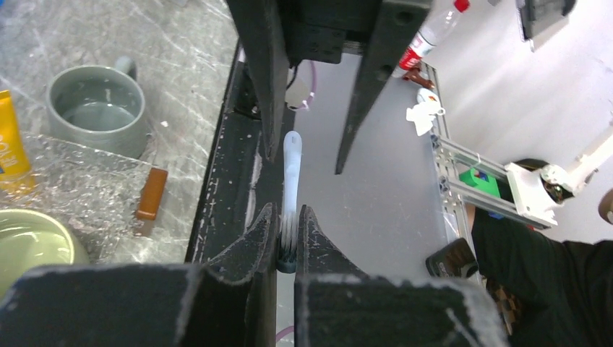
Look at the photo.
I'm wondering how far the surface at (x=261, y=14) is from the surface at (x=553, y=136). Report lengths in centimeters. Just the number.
184.9
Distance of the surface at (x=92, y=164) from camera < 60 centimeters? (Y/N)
Y.
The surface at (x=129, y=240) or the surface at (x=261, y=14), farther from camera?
surface at (x=129, y=240)
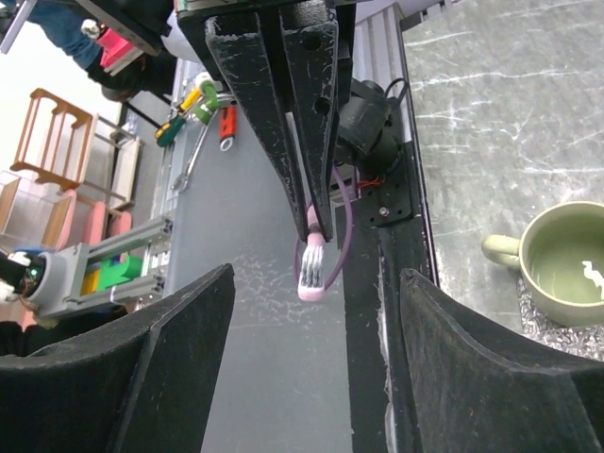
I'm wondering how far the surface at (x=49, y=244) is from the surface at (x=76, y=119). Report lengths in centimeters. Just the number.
82.9
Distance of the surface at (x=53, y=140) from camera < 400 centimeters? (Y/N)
Y.
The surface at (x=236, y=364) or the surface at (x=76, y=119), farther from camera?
surface at (x=76, y=119)
